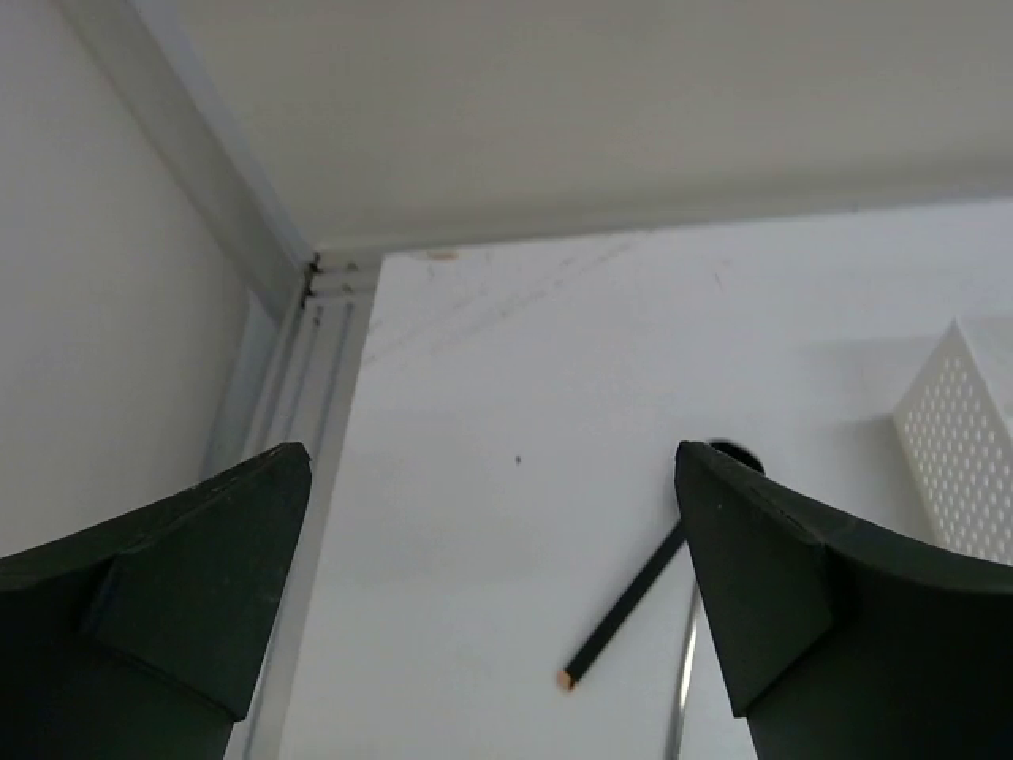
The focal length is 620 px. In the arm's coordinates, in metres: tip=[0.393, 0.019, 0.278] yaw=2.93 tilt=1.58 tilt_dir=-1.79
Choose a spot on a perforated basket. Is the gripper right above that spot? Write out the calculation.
Perforated basket: at (952, 418)
Spot straight below the gripper: (569, 705)
Offset right in the image: about 0.226 m
Offset up in the image: about 0.118 m
Image right, in the arm's axes = (cos(yaw), sin(yaw)) = (cos(2.93), sin(2.93)) = (-0.978, 0.210)
Image up, in the arm's axes = (-sin(yaw), cos(yaw)) = (-0.210, -0.978)
Move = offset right * image right + offset up * image up = 0.226 * (-0.978, 0.210) + 0.118 * (-0.210, -0.978) = (-0.246, -0.068) m
New position = tip + move = (0.393, 0.019) + (-0.246, -0.068) = (0.147, -0.049) m
Distance to move = sqrt((-0.246)^2 + (-0.068)^2) = 0.255 m
Lined up (within 0.02 m)? 0.255 >= 0.02, so no
